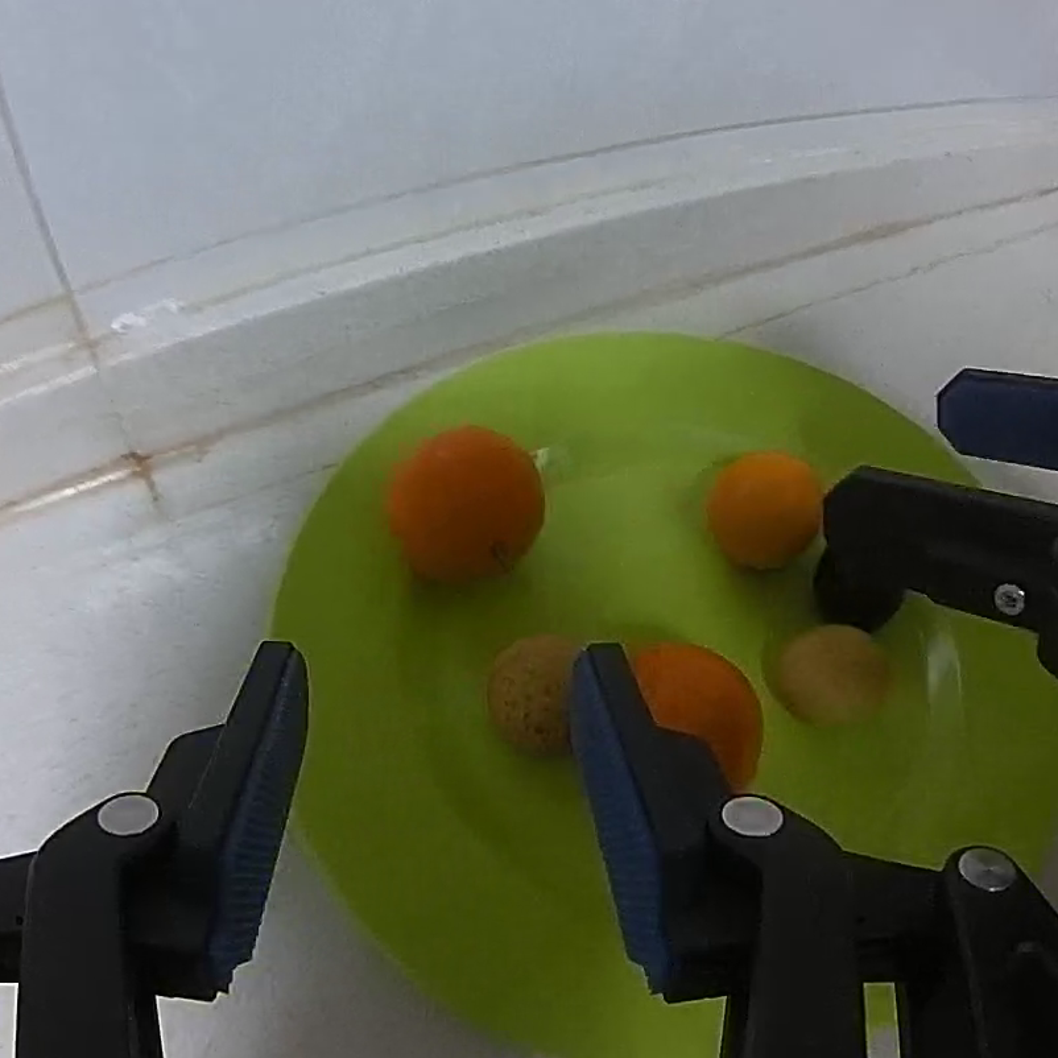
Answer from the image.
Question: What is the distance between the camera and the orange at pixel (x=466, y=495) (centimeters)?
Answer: 20.2

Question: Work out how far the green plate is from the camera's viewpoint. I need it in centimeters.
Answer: 16.6

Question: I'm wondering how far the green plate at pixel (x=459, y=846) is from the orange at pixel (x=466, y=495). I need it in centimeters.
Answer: 8.5

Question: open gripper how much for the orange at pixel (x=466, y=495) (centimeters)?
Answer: 4.0

